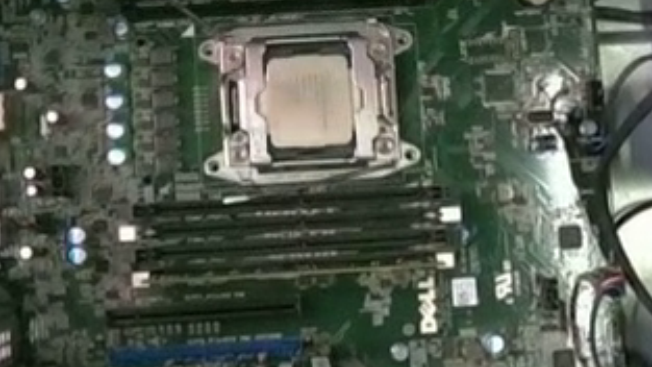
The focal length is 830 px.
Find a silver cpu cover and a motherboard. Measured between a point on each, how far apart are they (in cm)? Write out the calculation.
Silver cpu cover: at (309, 111), depth ≈ 39.0 cm
Motherboard: at (286, 178), depth ≈ 39.4 cm
Gap across the image ≈ 3.3 cm
Depth gap = 39.4 - 39.0 = 0.4 cm
Distance = √(gap across the image² + depth gap²) = √(3.3² + 0.4²) = 3.3 cm
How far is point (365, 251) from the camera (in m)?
0.391
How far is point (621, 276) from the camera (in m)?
0.385
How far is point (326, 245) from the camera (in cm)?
39.0
